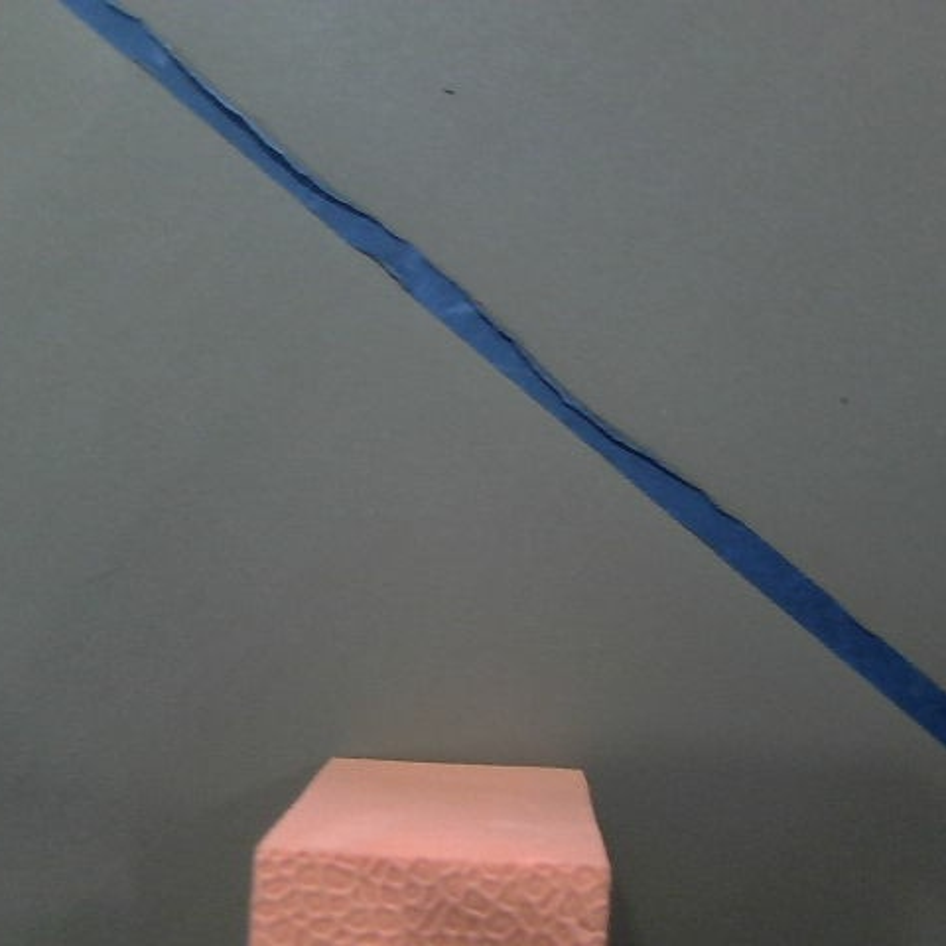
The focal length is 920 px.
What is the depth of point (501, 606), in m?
0.217
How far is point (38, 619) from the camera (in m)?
0.217
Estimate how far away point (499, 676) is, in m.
0.216
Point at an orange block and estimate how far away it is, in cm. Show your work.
Location: (432, 858)
Edges: (257, 852), (606, 852)
Span in the image = 606 - 257 = 349 px
True span ≈ 5.8 cm
Distance from the camera = focal length × true span / span in the image = 920 × 5.8 / 349 = 15.3 cm
